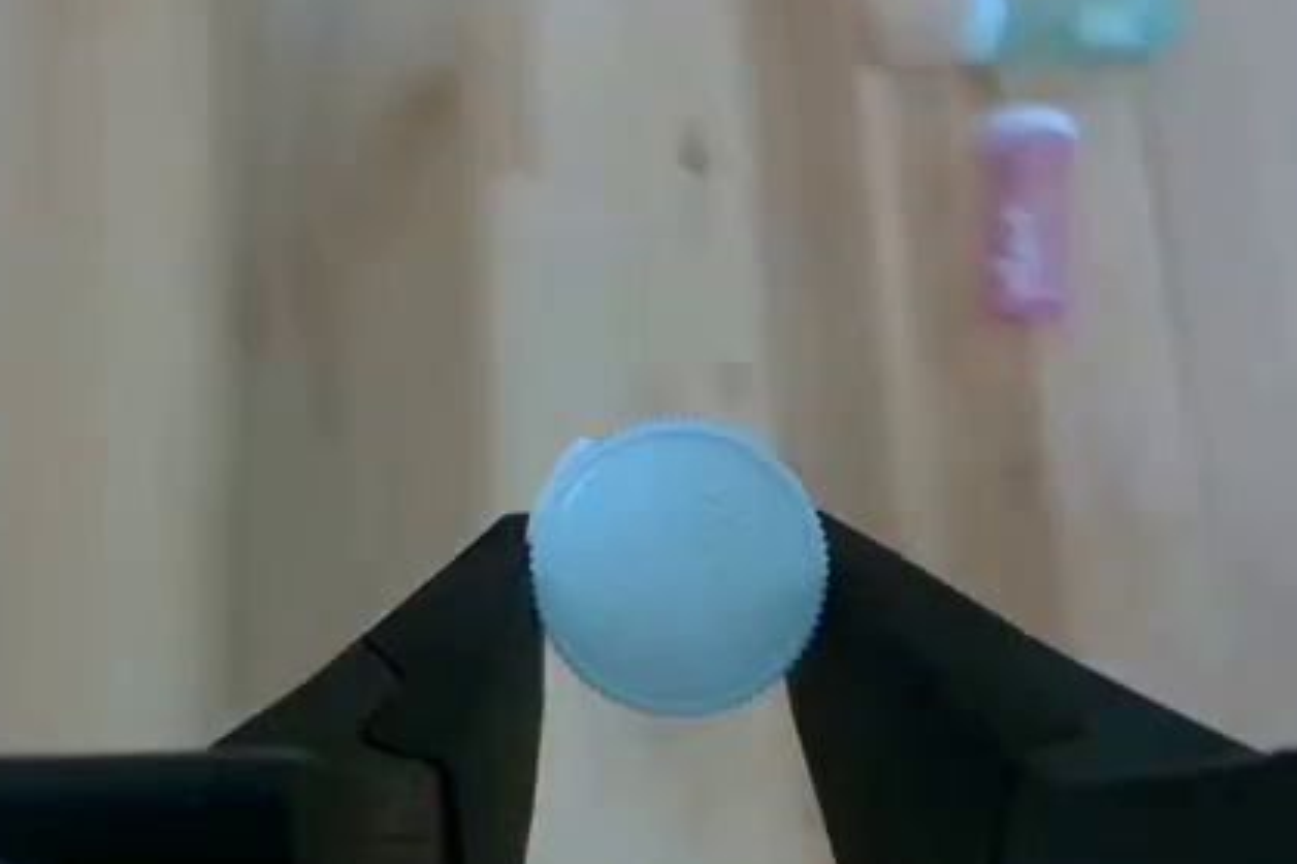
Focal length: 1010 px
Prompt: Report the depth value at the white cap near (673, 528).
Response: It's roughly 8.7 cm from the lens.

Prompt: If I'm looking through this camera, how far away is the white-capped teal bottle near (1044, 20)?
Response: Approximately 31.8 cm.

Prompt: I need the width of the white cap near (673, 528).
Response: It's about 2.6 cm across.

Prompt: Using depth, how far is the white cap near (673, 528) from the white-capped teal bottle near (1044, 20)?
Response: Best guess: 30.1 cm.

